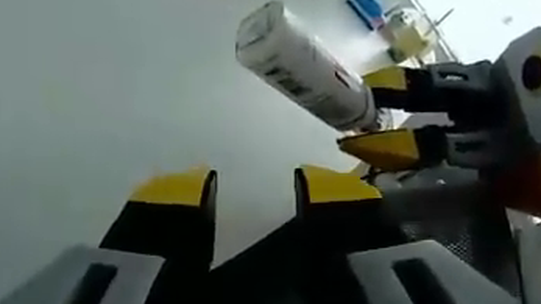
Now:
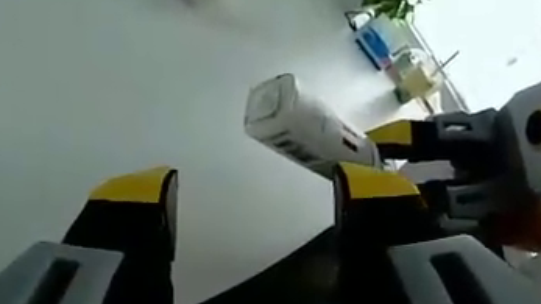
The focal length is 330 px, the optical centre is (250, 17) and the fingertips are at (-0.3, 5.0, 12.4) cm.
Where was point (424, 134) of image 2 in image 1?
[419, 82]
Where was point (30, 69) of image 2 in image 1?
[10, 47]
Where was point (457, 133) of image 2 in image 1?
[453, 82]
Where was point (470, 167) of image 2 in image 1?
[467, 118]
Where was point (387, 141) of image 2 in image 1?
[381, 85]
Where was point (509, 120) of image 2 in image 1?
[505, 71]
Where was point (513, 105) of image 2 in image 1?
[508, 54]
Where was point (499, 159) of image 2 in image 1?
[498, 111]
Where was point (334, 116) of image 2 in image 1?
[325, 51]
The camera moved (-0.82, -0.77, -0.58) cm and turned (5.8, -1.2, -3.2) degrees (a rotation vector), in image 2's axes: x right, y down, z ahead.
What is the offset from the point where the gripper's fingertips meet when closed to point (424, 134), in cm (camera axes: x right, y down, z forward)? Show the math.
In image 1: (419, 82)
Lens distortion: too large to triangulate
Depth by eye ≈ 19.1 cm
Right of the camera ≈ 11.9 cm
Down from the camera ≈ 8.0 cm
Offset = (right, down, depth) − fingertips = (11.9, 8.0, 19.1) − (-0.3, 5.0, 12.4) = (12.2, 3.0, 6.7) cm
Is that point where the fingertips would close? no
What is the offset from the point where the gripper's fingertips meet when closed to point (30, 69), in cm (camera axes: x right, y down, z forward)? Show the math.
In image 1: (10, 47)
Lens distortion: too large to triangulate
Depth by eye ≈ 17.1 cm
Right of the camera ≈ -13.8 cm
Down from the camera ≈ 3.2 cm
Offset = (right, down, depth) − fingertips = (-13.8, 3.2, 17.1) − (-0.3, 5.0, 12.4) = (-13.5, -1.8, 4.7) cm
Is that point where the fingertips would close? no
